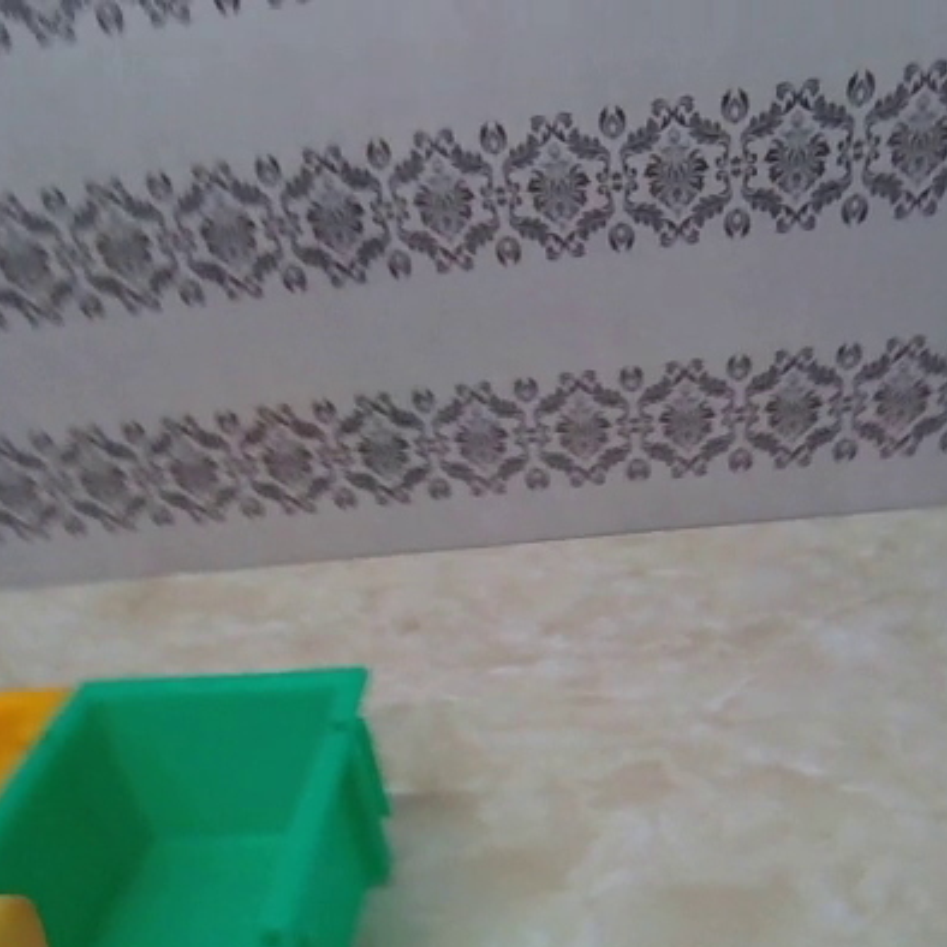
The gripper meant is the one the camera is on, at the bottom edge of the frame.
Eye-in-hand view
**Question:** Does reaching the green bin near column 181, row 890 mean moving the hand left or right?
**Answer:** For the green bin near column 181, row 890, it's left.

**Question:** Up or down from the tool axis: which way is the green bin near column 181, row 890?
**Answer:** Go down.

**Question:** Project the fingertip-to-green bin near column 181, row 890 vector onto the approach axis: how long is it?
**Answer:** Around 21.6cm to go.

